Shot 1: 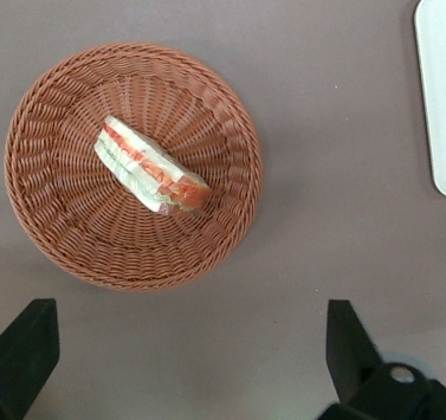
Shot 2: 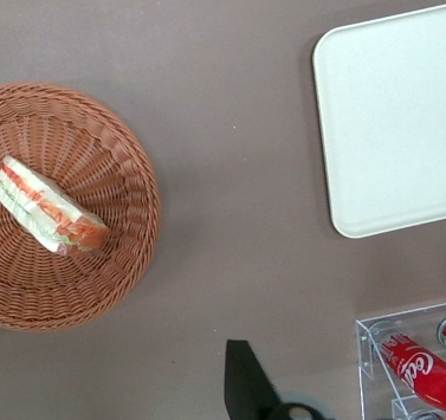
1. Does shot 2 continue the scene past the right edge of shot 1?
yes
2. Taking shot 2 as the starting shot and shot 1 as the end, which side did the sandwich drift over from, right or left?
left
